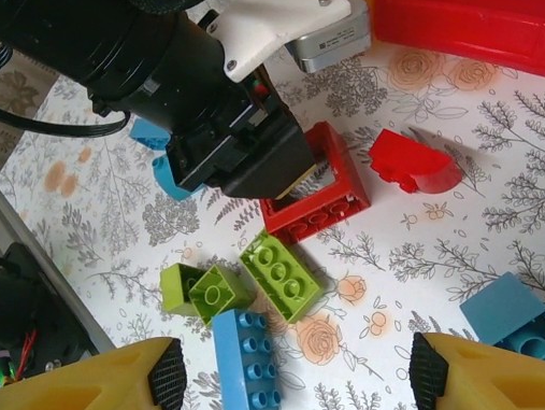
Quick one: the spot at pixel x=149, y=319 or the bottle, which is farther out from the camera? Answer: The camera can't see the bottle from here.
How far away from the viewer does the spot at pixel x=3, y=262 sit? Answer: 479mm
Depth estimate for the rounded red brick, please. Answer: 237mm
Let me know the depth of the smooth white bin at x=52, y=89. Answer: The camera can't see the smooth white bin from here.
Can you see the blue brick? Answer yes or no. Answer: yes
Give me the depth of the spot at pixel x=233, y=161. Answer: 219mm
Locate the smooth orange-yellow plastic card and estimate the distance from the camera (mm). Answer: I can't see the smooth orange-yellow plastic card here.
